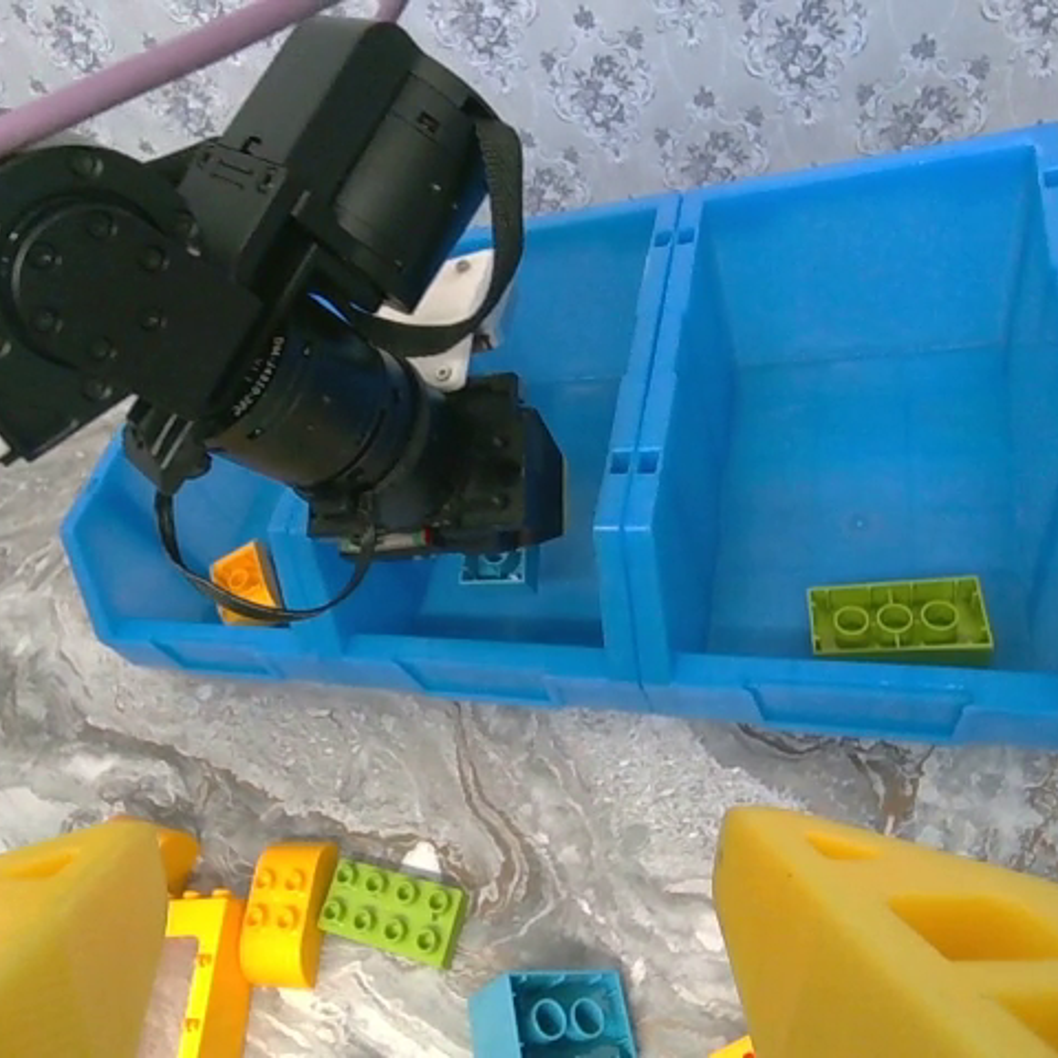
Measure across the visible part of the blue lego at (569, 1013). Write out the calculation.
True span ≈ 5.9 cm
Edge pixels: (470, 1013), (627, 1013)
Span in the image = 627 − 470 = 157 px
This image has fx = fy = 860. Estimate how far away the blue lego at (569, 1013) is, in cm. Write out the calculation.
Distance = focal length × true span / span in the image = 860 × 5.9 / 157 = 32.3 cm
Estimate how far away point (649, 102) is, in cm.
52.9
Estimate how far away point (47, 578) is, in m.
0.627
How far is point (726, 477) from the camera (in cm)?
43.9
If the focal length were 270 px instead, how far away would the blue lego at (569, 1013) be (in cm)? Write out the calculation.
Distance = focal length × true span / span in the image = 270 × 5.9 / 157 = 10.1 cm
